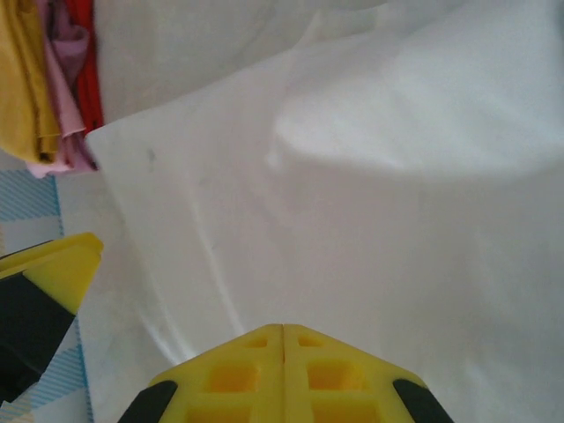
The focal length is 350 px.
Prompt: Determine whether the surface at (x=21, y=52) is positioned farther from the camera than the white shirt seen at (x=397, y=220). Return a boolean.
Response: True

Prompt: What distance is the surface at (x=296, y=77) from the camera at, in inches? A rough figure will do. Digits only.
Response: 7

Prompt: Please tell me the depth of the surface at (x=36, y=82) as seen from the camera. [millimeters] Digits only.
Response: 348

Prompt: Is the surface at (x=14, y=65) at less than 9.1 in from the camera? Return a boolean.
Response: False

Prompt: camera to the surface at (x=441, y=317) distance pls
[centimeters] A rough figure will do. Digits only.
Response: 15

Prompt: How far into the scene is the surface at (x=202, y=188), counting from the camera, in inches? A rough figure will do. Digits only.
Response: 11

